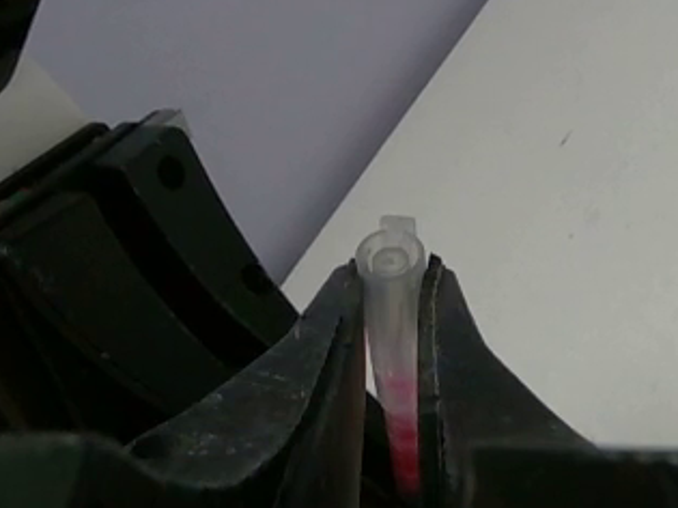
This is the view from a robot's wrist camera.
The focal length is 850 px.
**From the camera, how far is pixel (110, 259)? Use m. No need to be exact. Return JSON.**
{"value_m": 0.18}

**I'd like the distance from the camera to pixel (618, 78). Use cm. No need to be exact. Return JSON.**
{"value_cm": 56}

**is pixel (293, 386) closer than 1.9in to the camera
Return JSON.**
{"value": false}

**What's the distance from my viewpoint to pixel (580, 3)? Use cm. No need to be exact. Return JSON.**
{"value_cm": 64}

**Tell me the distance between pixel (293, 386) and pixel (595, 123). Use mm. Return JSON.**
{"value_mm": 511}

